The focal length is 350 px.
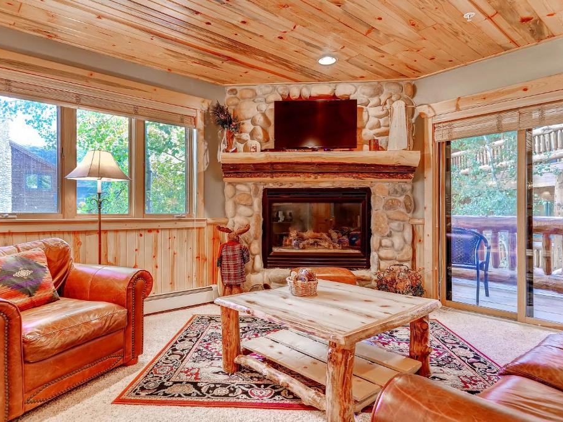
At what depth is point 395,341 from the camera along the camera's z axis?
8.96ft

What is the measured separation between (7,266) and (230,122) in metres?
2.44

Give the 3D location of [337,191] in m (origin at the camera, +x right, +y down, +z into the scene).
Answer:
(0.62, -0.21, 3.92)

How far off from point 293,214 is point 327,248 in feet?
1.82

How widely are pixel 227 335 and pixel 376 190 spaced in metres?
2.43

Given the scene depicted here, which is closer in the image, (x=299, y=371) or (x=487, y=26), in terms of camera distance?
(x=299, y=371)

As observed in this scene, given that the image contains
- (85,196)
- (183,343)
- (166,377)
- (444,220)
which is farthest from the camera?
(444,220)

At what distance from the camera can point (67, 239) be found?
300 centimetres

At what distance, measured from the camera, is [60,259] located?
2406mm

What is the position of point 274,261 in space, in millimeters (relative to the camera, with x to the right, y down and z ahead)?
(-87, 565, 3949)

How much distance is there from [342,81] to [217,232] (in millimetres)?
2202

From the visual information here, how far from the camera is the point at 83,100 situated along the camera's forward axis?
3.09 metres

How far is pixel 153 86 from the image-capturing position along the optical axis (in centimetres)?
351

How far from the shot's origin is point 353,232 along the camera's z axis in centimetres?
402

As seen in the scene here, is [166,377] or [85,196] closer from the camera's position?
[166,377]

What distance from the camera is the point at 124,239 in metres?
3.32

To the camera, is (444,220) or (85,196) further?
(444,220)

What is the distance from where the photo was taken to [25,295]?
1.97 meters

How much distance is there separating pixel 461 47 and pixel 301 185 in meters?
1.95

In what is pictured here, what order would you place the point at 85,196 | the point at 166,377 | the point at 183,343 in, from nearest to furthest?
1. the point at 166,377
2. the point at 183,343
3. the point at 85,196

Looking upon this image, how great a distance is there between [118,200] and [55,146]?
0.71 m

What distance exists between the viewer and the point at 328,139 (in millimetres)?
3831

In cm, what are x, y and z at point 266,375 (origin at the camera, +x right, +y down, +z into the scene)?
(-9, 94, 199)
